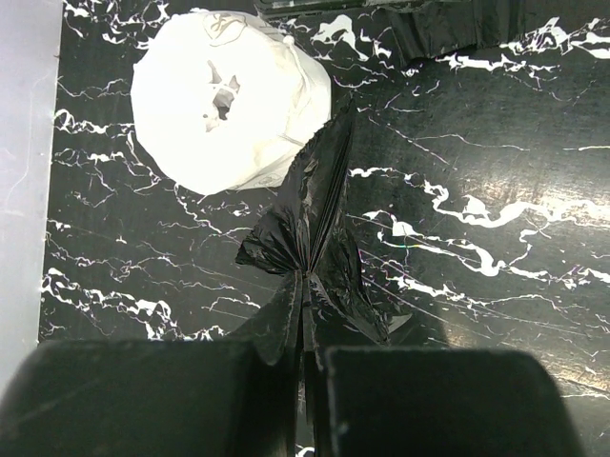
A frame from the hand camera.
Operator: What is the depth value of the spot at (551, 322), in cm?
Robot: Maybe 29.4 cm.
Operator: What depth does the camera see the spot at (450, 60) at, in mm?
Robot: Approximately 304 mm.
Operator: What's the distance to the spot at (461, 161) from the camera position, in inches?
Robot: Roughly 12.1 in.
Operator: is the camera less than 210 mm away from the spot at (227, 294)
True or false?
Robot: False.
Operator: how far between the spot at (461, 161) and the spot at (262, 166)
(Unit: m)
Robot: I get 0.164 m.
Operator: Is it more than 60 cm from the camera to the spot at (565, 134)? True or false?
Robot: False.
